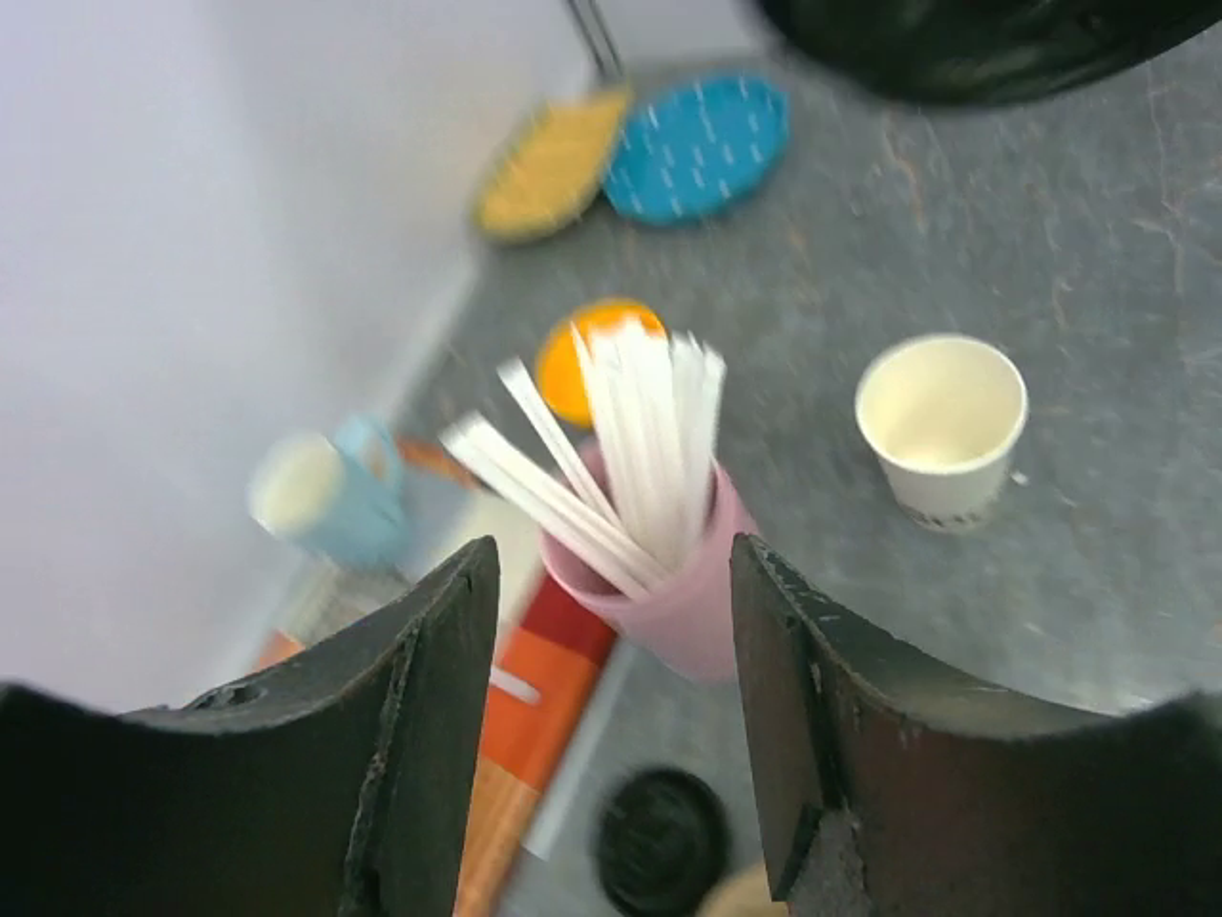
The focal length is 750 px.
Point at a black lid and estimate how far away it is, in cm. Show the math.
Position in the image: (663, 835)
Edges: (596, 842), (728, 842)
Apparent span = 728 - 596 = 132 px
True span ≈ 8.1 cm
Depth = focal length × true span / apparent span = 750 × 8.1 / 132 = 46.0 cm
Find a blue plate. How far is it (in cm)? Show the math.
Position in the image: (697, 148)
Edges: (606, 192), (788, 107)
Apparent span = √((788 - 606)² + (192 - 107)²) = 201 px
True span ≈ 19.4 cm
Depth = focal length × true span / apparent span = 750 × 19.4 / 201 = 72.4 cm
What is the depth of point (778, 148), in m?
0.70
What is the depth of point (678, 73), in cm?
85.3
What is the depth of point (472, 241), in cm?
82.5
